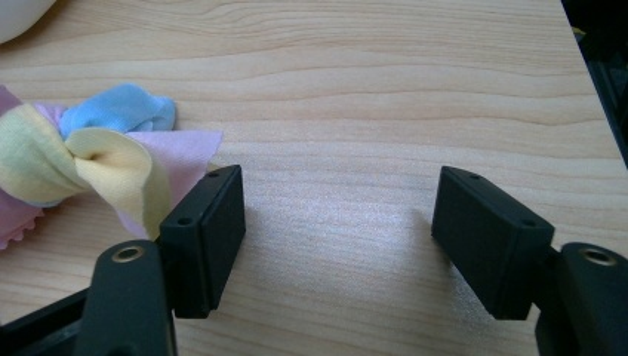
Say the depth of the spot at (576, 144). Measure in inches. Round it. Just the number. 5
For this image, is the camera closer to the spot at (302, 292) or not, when compared with the spot at (322, 123)? Write 1 for yes and 0 for no. 1
Report the depth value at the spot at (408, 223). Measure in inches. Round it. Just the number. 4
Based on this photo, what's the distance between the spot at (576, 144) and the spot at (322, 123)? Measure in inches. Round it. Just the number. 4
Under 3 in from the camera, the spot at (248, 174)? Write 1 for yes and 0 for no. 0
Which object lies further away from the lens, the spot at (594, 242) or the spot at (135, 211)? spot at (594, 242)
